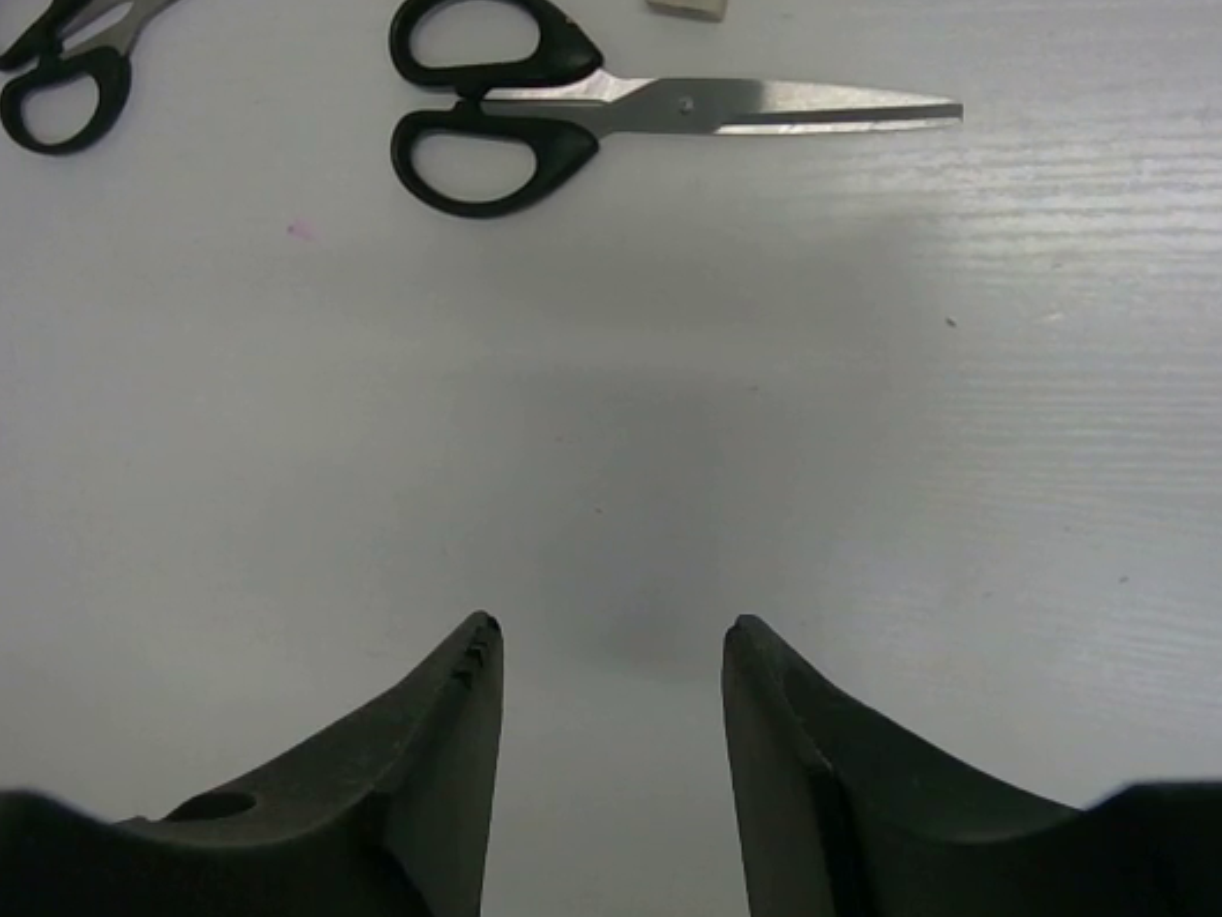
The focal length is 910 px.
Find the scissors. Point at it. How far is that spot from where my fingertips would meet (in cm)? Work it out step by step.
Where the fingertips would meet: pixel (611, 634), depth: about 14.9 cm
Scissors: pixel (553, 102), depth: about 25.2 cm
Forward = object depth - fingertip depth = 25.2 - 14.9 = 10.3 cm
Right of the fingertips: about -1.8 cm
Down from the fingertips: about -13.1 cm
Straight-line distance = sqrt(forward^2 + right^2 + down^2) = sqrt(10.3^2 + (-1.8)^2 + (-13.1)^2) = 16.8 cm
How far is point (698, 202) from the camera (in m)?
0.25
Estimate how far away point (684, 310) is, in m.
0.26
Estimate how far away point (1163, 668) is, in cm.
25.0
